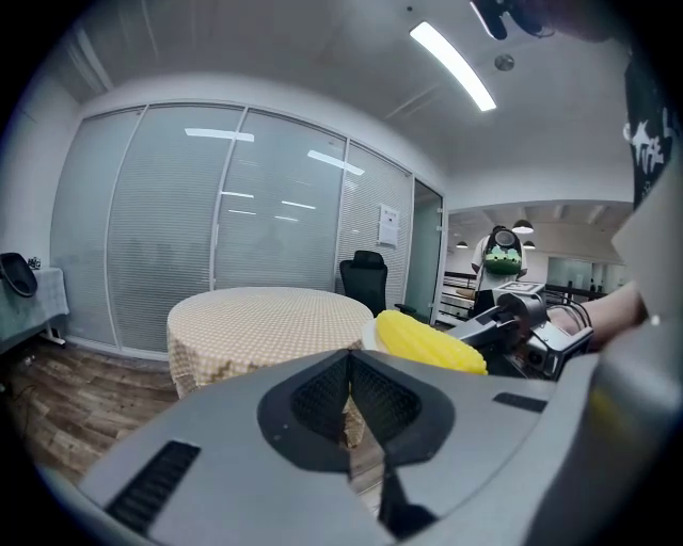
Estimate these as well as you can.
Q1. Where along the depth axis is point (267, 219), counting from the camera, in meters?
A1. 1.22

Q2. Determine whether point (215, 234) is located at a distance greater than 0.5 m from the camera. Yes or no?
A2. Yes

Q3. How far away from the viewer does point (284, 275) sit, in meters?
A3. 1.34

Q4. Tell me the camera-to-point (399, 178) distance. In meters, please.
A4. 1.83

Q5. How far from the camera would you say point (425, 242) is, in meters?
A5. 2.40

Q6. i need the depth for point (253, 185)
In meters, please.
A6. 1.12

